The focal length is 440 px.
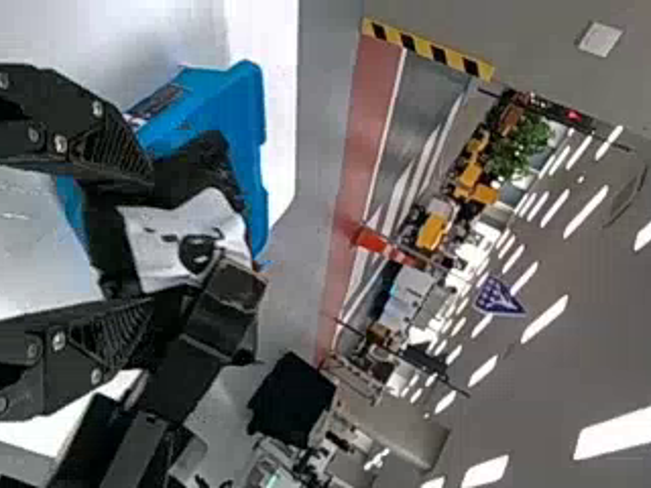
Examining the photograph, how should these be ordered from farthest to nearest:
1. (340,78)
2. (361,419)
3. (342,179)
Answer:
(361,419)
(342,179)
(340,78)

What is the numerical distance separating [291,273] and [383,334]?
15.172 feet

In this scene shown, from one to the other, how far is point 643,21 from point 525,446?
382.1 centimetres

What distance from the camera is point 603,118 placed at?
2194 mm

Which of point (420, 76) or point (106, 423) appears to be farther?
point (420, 76)

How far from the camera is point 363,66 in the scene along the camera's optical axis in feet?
9.468

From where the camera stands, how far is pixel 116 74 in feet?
1.224

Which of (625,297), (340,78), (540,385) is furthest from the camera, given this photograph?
(540,385)

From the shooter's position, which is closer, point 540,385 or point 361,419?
point 540,385

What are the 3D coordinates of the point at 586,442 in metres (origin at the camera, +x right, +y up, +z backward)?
(1.989, -1.520, -3.499)

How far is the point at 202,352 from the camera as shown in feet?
0.661

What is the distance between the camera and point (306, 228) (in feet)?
11.653

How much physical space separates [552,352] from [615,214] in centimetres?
198.5

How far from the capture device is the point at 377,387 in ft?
24.638

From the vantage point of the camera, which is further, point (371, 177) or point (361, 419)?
point (361, 419)

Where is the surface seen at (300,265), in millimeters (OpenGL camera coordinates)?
(-231, -187, -3860)

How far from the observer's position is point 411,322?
7.943m

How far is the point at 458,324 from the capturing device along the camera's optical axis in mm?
8360

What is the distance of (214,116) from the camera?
47.8 centimetres

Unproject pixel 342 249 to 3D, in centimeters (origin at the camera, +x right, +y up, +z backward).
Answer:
(17.6, -5.5, -484.8)

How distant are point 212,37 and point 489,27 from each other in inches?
83.20

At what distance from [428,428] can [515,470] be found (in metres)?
2.801

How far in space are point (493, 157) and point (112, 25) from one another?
10383mm
